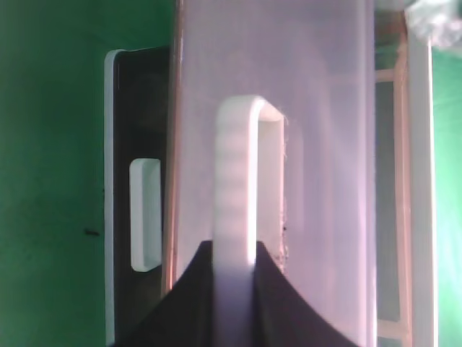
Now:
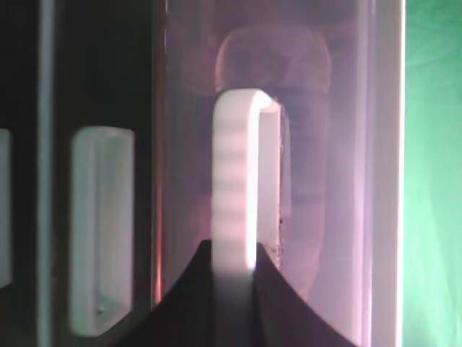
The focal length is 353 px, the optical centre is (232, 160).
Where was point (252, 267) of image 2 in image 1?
moved
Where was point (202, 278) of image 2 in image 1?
on the gripper
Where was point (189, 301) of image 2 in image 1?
on the gripper
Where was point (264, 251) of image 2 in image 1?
on the gripper
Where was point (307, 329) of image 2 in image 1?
on the gripper
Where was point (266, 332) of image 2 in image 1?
on the gripper
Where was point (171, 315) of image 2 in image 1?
on the gripper
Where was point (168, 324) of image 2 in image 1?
on the gripper
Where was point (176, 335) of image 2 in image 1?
on the gripper
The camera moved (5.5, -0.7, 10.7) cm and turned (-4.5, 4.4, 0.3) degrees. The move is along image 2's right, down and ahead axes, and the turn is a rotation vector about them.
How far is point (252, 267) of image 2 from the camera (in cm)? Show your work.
Match in image 1: it moved, so can't triangulate
Estimated depth ≈ 9.5 cm
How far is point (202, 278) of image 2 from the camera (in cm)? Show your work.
Match in image 1: it moves with the camera, so can't triangulate
Estimated depth ≈ 8.9 cm
